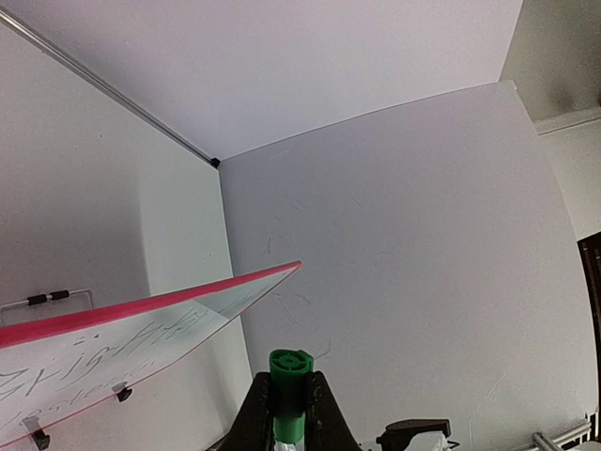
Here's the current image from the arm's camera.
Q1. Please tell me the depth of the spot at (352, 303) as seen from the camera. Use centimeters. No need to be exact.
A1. About 80 cm

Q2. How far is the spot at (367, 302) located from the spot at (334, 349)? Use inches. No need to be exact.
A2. About 6 in

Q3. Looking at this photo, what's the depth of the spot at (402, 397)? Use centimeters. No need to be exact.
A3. About 70 cm

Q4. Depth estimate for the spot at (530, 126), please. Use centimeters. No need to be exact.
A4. About 74 cm

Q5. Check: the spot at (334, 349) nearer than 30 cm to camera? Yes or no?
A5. No

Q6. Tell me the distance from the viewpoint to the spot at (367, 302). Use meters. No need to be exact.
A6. About 0.79 m

